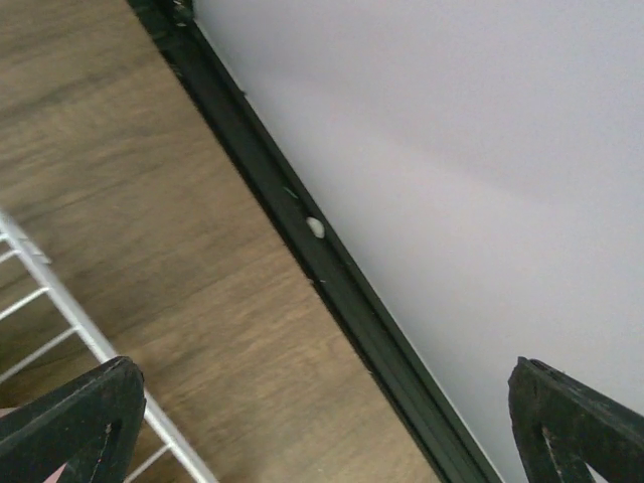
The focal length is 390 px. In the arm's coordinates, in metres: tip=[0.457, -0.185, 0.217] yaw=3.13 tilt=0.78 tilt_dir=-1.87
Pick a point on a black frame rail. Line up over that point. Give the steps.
Black frame rail: at (332, 273)
Where the gripper would land: (252, 370)
Gap right in the image ≈ 0.069 m
Gap up in the image ≈ 0.083 m
Image right, in the arm's axes = (cos(yaw), sin(yaw)) = (cos(3.13), sin(3.13)) = (-1.000, 0.012)
Image up, in the arm's axes = (-sin(yaw), cos(yaw)) = (-0.012, -1.000)
Move = gap right × image right + gap up × image up = 0.069 × (-1.000, 0.012) + 0.083 × (-0.012, -1.000) = (-0.070, -0.082) m
Goal = tip + move = (0.457, -0.185) + (-0.070, -0.082) = (0.387, -0.267) m
Length of the move = √((-0.070)² + (-0.082)²) = 0.108 m
Lined up before moving (within 0.02 m)? 0.108 ≥ 0.02, so no
